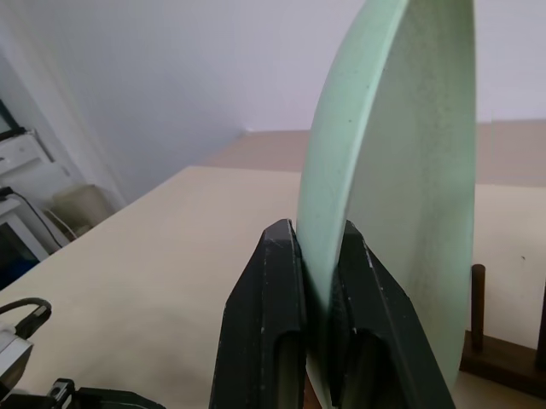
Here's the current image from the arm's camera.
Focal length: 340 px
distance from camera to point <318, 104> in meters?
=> Around 0.076 m
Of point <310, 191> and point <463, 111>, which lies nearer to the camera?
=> Point <310, 191>
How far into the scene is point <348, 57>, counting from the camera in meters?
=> Around 0.070 m
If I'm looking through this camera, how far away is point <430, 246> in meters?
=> Around 0.183 m
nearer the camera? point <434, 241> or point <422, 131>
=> Point <422, 131>
